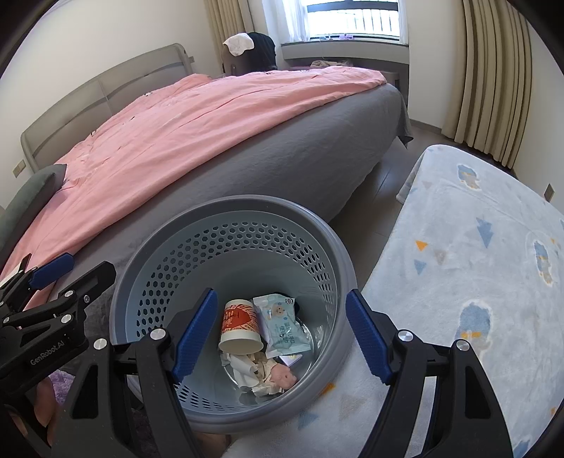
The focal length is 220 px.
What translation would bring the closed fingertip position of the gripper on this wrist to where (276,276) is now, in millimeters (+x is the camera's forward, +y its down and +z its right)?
(227, 31, -12)

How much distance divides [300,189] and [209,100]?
1.029ft

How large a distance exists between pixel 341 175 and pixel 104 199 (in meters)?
0.531

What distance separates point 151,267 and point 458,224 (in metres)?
0.411

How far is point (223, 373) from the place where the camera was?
343 mm

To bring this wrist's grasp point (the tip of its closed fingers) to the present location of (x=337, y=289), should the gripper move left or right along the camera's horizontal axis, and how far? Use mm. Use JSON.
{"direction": "right", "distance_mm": 46}

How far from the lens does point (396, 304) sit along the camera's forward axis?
0.168 m

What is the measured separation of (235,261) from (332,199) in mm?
322

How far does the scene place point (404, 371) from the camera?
0.052 meters

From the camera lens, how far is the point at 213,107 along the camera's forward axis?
1.342ft

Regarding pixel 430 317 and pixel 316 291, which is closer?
pixel 430 317

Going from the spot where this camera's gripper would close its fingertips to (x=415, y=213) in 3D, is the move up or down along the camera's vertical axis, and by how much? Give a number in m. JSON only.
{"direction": "up", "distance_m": 0.064}

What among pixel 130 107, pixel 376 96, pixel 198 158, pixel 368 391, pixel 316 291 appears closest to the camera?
pixel 368 391

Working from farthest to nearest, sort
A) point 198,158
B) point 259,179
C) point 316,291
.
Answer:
point 259,179
point 198,158
point 316,291

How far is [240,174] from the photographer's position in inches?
13.32

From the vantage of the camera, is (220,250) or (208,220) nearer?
(208,220)

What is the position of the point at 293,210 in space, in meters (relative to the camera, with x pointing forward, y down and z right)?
(0.241, -0.029, 0.012)

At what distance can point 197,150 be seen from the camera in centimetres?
32.2

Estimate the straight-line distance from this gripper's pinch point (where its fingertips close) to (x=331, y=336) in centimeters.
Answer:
5.2

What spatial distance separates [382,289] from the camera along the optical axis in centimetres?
18.0

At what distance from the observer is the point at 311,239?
23.6 cm

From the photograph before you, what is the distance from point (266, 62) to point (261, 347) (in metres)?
2.002

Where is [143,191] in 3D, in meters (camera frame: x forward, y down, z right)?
(0.270, -0.067, -0.206)

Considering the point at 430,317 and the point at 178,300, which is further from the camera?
the point at 178,300

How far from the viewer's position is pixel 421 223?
0.733 feet

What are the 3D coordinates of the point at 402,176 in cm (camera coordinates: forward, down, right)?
(105.6, -33.3, 67.2)

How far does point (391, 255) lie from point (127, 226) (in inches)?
13.72
